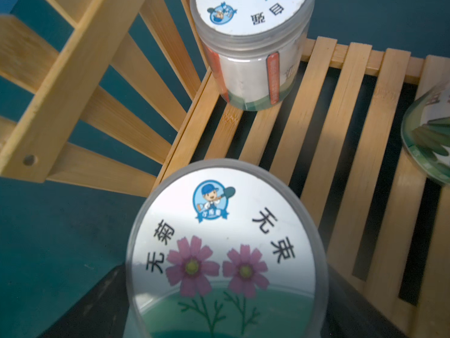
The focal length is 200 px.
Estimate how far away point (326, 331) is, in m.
0.084
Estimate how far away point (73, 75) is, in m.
0.101
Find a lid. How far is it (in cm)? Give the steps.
Pixel: (228, 276)
Edges: (127, 257), (324, 256)
Apparent size = √((324 - 127)² + (257 - 256)²) = 197 px
Real size ≈ 8.0 cm
Depth = focal length · real size / apparent size = 200 · 8.0 / 197 = 8.1 cm
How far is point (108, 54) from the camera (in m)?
0.113
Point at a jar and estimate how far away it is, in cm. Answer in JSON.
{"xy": [252, 27], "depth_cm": 12.5}
